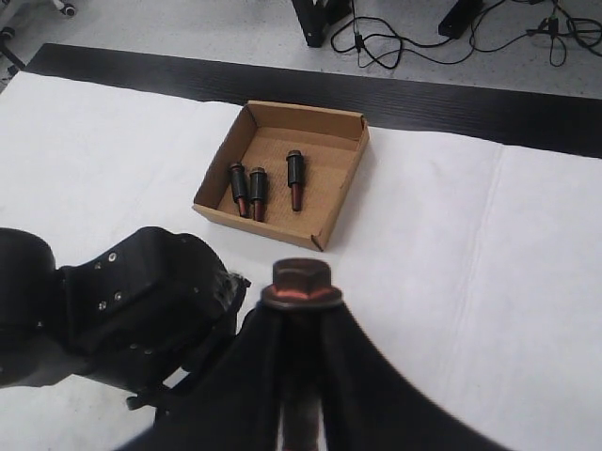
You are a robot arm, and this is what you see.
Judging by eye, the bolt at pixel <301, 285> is 11 cm from the camera.
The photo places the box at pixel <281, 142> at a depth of 57 cm.
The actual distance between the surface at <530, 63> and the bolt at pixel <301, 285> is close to 150 cm.
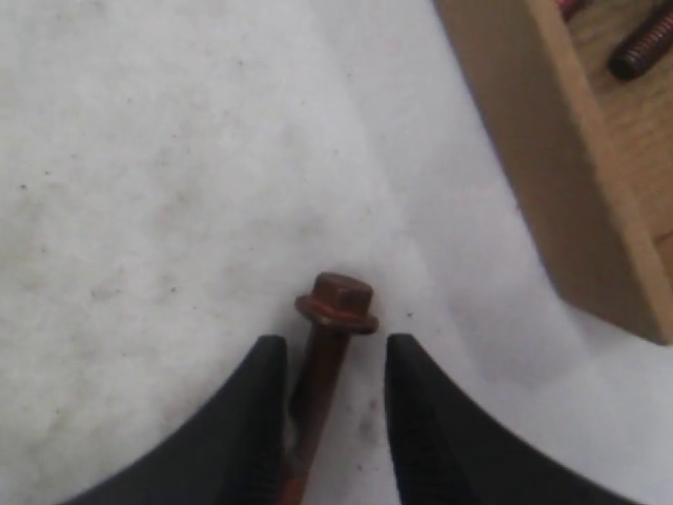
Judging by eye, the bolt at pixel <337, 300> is 12 cm from the camera.
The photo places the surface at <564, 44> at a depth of 9 cm.
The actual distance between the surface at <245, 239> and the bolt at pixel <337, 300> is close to 3 cm.
